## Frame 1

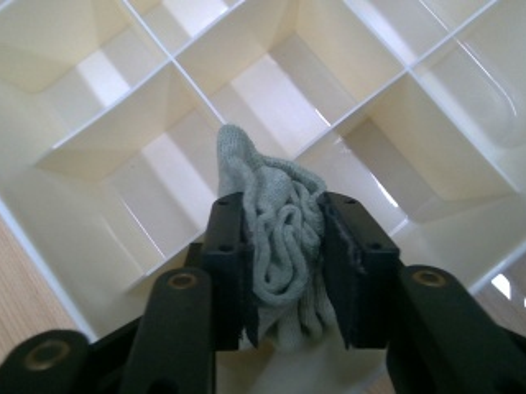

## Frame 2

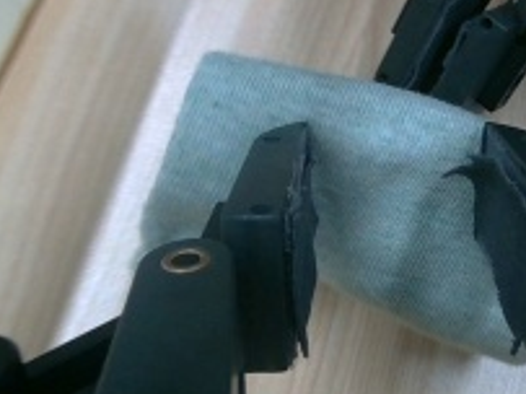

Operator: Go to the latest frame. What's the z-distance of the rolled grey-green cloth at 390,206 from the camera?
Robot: 4.0 in
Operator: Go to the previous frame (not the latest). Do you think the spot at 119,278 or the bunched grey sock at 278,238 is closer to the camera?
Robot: the bunched grey sock at 278,238
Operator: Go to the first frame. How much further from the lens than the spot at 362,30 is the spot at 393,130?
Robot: 1.0 in
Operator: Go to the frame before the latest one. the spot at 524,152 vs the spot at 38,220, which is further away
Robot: the spot at 524,152
